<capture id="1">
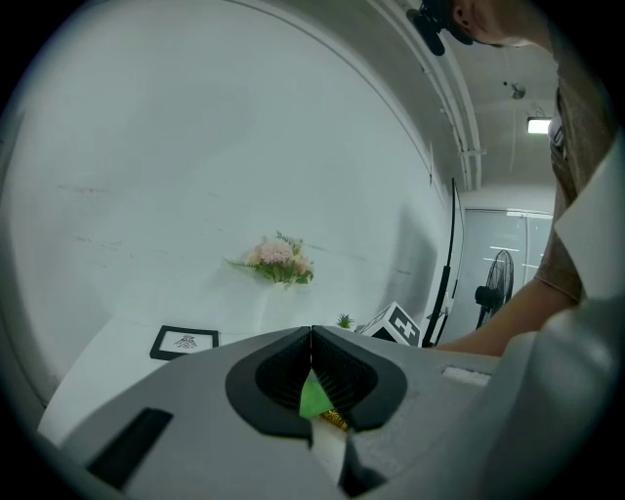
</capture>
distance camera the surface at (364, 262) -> 67.9 centimeters.
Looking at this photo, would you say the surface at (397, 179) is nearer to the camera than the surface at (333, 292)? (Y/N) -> N.
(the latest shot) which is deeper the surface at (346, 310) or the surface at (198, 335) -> The surface at (346, 310).
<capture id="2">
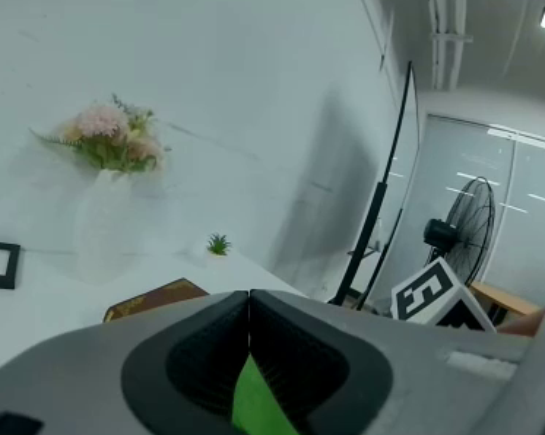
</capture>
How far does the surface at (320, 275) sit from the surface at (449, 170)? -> 226.0 centimeters.
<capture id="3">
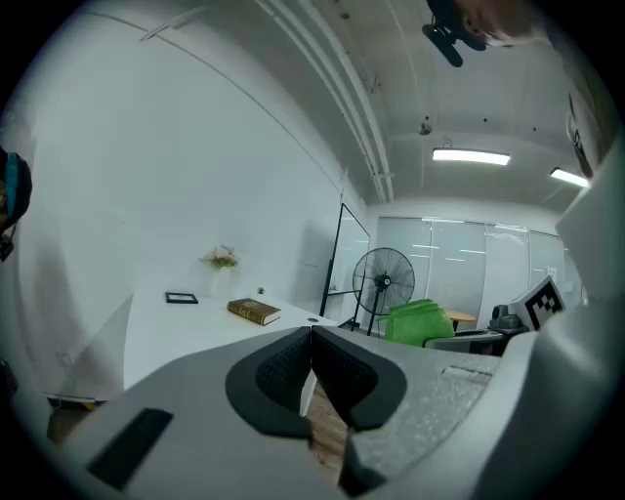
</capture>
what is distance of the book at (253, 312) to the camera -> 61.2 centimeters.
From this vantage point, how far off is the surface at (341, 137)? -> 211.0 centimeters.
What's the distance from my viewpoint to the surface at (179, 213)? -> 59.0 centimeters.
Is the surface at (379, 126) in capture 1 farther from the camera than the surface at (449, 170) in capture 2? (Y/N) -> N.
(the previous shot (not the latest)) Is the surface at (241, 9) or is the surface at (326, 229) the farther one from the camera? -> The surface at (326, 229).
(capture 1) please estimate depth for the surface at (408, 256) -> 100.9 centimeters.
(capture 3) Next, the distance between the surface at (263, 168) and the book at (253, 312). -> 99.1 centimeters.
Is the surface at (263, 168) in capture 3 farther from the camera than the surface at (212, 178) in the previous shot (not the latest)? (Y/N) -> Y.
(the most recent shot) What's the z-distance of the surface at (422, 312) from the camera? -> 17.7 centimeters.
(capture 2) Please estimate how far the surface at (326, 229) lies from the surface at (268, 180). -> 76.5 centimeters.
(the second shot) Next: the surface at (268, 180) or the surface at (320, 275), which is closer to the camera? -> The surface at (268, 180).
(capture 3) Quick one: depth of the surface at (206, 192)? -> 69.6 centimeters.
